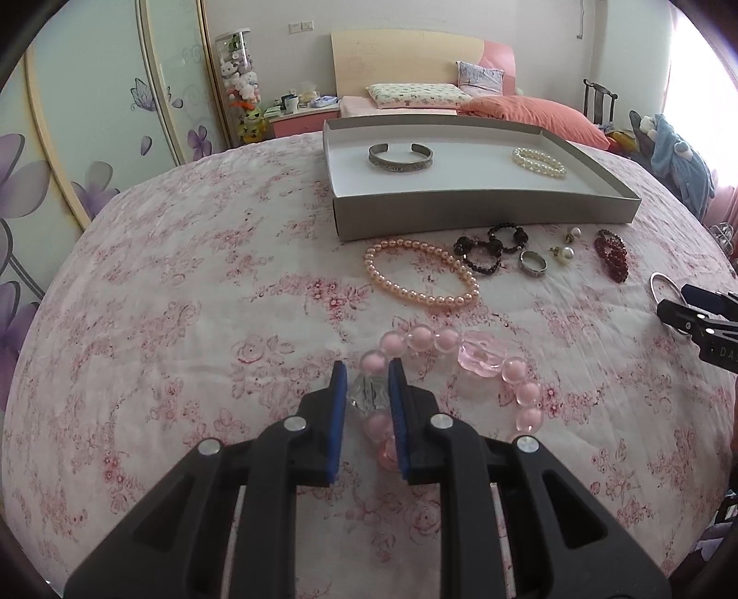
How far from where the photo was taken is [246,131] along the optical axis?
5.311ft

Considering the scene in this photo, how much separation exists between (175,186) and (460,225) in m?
0.355

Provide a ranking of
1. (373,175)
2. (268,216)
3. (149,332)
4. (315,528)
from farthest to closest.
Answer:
(373,175) → (268,216) → (149,332) → (315,528)

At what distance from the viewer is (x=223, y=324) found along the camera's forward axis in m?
0.150

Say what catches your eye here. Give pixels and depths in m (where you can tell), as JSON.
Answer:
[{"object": "white pearl bracelet", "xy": [538, 161]}, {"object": "shallow grey box", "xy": [485, 210], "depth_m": 0.181}, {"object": "metal ring", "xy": [534, 263]}, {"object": "chunky pink bead bracelet", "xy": [455, 364]}, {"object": "silver cuff", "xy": [400, 157]}, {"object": "peach pearl bracelet", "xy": [422, 272]}]

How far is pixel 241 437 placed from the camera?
0.110 metres

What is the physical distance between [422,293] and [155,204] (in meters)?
0.342

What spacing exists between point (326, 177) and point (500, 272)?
0.604 ft

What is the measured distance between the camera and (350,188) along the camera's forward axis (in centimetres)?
23.3

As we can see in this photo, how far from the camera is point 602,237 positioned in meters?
0.185

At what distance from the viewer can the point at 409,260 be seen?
0.177 meters

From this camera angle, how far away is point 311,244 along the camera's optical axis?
0.624 feet

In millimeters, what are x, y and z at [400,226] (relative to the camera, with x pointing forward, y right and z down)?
(184, 22, -50)

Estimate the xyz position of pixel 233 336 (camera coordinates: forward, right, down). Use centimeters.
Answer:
(14.5, -7.5, 2.0)

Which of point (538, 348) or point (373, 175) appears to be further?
point (373, 175)

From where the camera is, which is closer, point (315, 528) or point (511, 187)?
point (315, 528)

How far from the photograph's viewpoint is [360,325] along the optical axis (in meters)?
0.147

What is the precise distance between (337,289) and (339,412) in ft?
0.302
